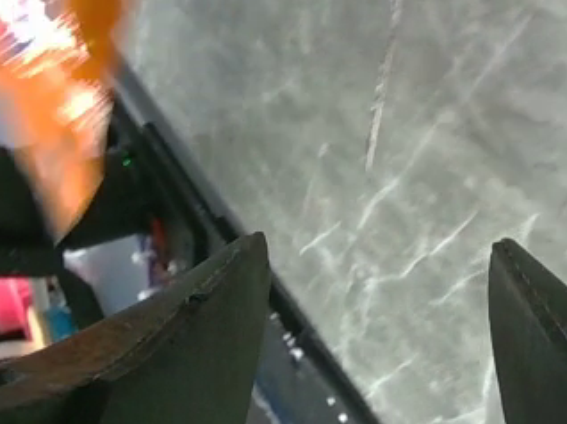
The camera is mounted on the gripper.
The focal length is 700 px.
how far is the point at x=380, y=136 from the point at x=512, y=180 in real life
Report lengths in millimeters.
67
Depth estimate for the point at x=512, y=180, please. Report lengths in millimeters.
194
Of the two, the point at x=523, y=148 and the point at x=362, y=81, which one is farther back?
point at x=362, y=81
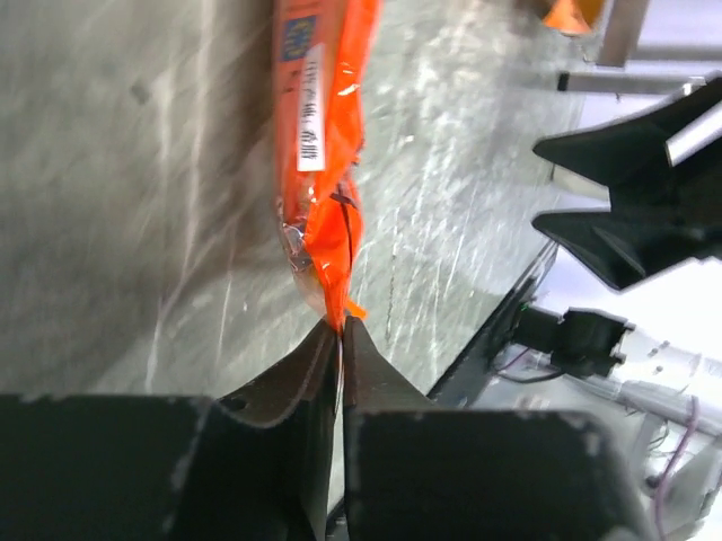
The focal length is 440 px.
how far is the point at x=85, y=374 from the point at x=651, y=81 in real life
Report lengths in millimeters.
588
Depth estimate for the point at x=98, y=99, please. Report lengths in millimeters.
115
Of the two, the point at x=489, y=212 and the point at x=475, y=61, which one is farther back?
point at x=489, y=212
